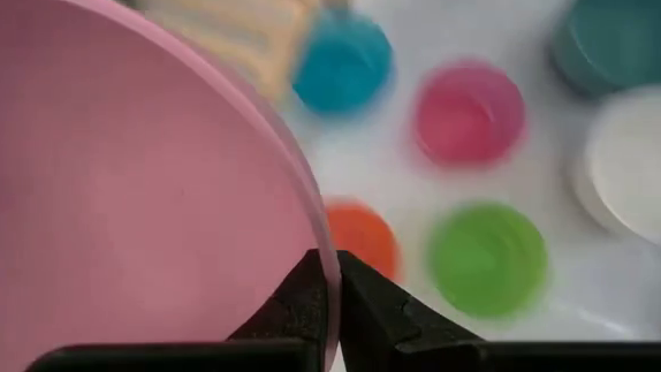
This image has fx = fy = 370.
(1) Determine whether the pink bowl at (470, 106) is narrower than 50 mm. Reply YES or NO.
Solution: NO
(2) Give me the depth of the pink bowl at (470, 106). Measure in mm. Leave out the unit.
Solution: 426
